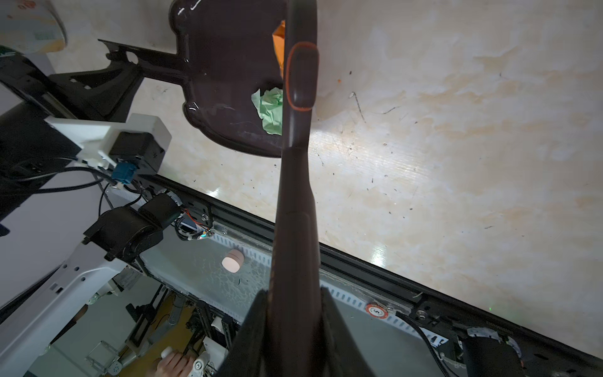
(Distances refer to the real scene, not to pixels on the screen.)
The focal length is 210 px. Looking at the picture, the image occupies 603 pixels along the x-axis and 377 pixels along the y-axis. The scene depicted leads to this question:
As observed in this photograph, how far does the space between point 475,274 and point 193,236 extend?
533 millimetres

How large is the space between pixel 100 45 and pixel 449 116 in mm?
496

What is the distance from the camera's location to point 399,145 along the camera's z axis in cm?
23.7

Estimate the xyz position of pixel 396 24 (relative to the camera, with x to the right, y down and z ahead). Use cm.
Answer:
(9.2, -12.8, 18.6)

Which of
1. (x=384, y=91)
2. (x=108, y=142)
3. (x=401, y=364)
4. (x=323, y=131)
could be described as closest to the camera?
(x=108, y=142)

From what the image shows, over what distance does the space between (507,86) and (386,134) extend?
0.328 feet

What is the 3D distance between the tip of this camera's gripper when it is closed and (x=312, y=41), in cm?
12.1

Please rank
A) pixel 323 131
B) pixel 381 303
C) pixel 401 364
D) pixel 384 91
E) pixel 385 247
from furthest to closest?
pixel 401 364, pixel 381 303, pixel 385 247, pixel 323 131, pixel 384 91

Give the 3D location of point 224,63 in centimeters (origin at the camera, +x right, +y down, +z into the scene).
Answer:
(-8.0, -12.7, 24.8)

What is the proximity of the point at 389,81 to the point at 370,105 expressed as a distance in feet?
0.09

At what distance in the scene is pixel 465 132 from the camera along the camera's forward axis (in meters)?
0.21

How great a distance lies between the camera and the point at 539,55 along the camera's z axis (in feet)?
0.54

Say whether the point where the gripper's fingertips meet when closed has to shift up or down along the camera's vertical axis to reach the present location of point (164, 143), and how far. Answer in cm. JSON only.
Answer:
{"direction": "up", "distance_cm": 8.5}

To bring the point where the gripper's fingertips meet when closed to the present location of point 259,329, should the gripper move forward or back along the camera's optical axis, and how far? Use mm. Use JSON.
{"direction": "back", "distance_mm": 24}

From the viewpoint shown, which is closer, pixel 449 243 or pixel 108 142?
pixel 108 142

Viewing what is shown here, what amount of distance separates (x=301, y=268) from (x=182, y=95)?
0.33 meters

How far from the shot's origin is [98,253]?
344mm

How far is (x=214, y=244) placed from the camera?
0.51 m

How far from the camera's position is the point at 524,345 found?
0.990 feet

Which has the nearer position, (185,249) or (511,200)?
(511,200)

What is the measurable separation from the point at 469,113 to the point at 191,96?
312 millimetres

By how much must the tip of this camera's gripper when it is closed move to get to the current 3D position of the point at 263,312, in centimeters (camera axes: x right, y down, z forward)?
(-0.9, -0.5, -1.7)

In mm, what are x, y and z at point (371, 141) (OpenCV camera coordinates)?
(91, -42, 246)

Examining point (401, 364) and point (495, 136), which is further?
point (401, 364)

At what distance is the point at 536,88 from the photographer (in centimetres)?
17.3

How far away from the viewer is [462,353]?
316 millimetres

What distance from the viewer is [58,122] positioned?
0.618 ft
